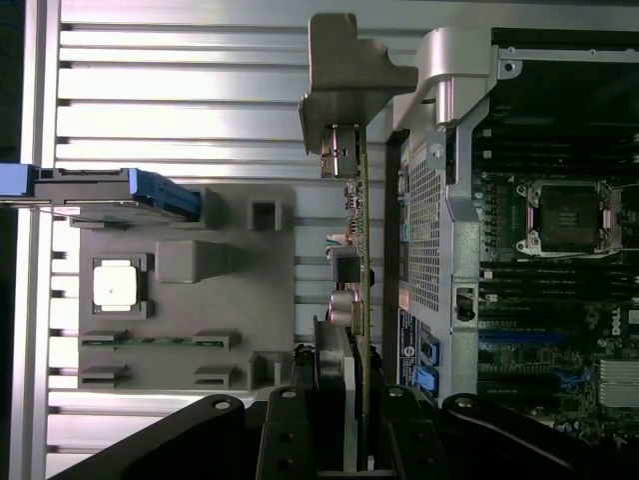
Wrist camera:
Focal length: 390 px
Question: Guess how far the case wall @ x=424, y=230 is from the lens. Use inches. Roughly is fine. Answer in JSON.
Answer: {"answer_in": 12}

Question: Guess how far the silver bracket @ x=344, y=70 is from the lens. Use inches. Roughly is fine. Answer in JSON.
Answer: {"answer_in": 4}

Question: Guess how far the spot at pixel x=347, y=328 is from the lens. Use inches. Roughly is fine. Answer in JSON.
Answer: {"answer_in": 6}

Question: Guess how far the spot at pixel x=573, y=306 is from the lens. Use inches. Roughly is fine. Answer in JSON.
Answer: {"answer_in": 15}

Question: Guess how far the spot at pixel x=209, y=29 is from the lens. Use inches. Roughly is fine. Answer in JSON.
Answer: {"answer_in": 16}

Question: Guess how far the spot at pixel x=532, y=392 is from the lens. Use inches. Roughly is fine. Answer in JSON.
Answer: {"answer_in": 15}

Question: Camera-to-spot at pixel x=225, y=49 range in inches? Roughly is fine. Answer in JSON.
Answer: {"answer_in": 16}

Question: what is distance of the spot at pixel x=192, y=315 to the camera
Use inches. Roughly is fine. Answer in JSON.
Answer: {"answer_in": 16}

